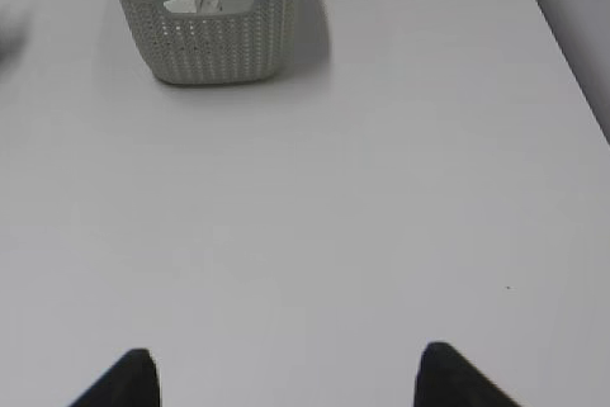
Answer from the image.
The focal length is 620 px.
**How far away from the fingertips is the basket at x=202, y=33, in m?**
0.427 m

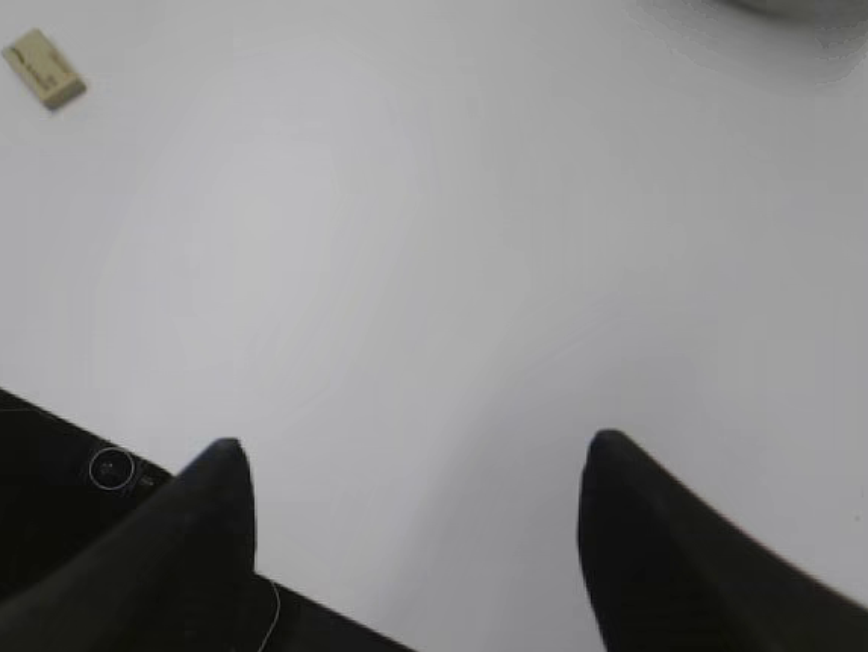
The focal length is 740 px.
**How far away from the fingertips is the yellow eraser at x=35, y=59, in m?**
0.330 m

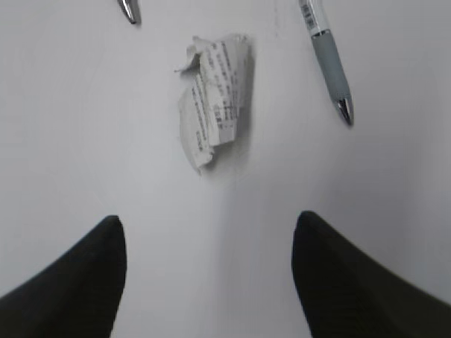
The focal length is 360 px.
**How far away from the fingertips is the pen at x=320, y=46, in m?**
0.141 m

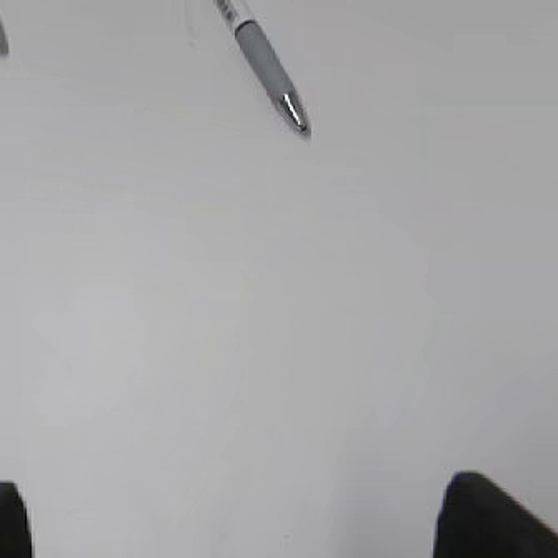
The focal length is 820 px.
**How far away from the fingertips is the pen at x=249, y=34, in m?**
0.285 m

